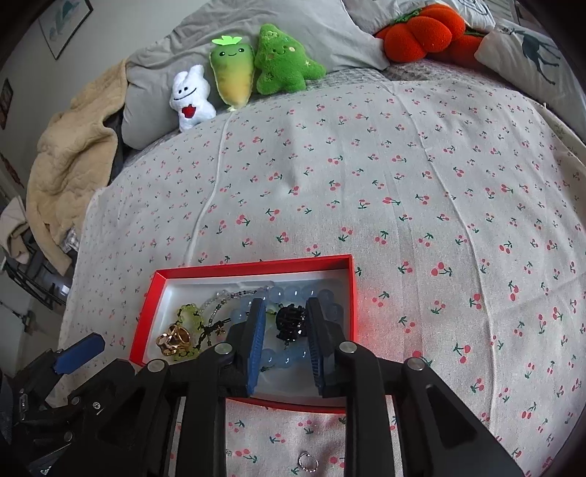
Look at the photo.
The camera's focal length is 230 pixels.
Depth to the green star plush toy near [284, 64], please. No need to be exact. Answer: Approx. 38cm
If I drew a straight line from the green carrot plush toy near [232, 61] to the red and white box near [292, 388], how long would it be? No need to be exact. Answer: Approx. 61cm
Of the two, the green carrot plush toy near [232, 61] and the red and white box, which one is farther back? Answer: The green carrot plush toy
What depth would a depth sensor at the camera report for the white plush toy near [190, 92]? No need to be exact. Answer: Approx. 44cm
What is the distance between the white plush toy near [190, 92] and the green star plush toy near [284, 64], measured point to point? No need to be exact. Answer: Approx. 25cm
